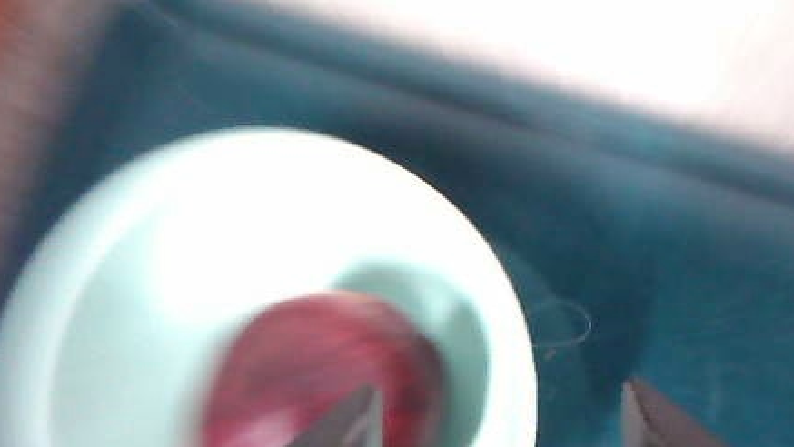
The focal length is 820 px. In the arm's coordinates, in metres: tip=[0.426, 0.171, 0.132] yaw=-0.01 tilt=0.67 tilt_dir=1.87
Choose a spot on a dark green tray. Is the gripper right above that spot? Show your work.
Dark green tray: pixel (776, 289)
Spot straight below the gripper: (583, 421)
Gap right in the picture ≈ 0.051 m
Gap up in the picture ≈ 0.035 m
Picture right, in the arm's axes = (cos(yaw), sin(yaw)) = (cos(-0.01), sin(-0.01)) = (1.000, -0.010)
Picture up, in the arm's axes = (-sin(yaw), cos(yaw)) = (0.010, 1.000)
Move = gap right * picture right + gap up * picture up = 0.051 * (1.000, -0.010) + 0.035 * (0.010, 1.000) = (0.051, 0.034) m
Target = tip + move = (0.426, 0.171) + (0.051, 0.034) = (0.477, 0.205) m
Length of the move = sqrt(0.051^2 + 0.034^2) = 0.061 m
Lined up (within 0.02 m)? 0.061 >= 0.02, so no
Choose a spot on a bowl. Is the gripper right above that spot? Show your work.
Bowl: pixel (218, 226)
Spot straight below the gripper: (583, 421)
Gap right in the picture ≈ -0.088 m
Gap up in the picture ≈ 0.047 m
Picture right, in the arm's axes = (cos(yaw), sin(yaw)) = (cos(-0.01), sin(-0.01)) = (1.000, -0.010)
Picture up, in the arm's axes = (-sin(yaw), cos(yaw)) = (0.010, 1.000)
Move = gap right * picture right + gap up * picture up = -0.088 * (1.000, -0.010) + 0.047 * (0.010, 1.000) = (-0.088, 0.048) m
Target = tip + move = (0.426, 0.171) + (-0.088, 0.048) = (0.338, 0.219) m
Length of the move = sqrt((-0.088)^2 + 0.048^2) = 0.100 m
Lined up (within 0.02 m)? 0.100 >= 0.02, so no
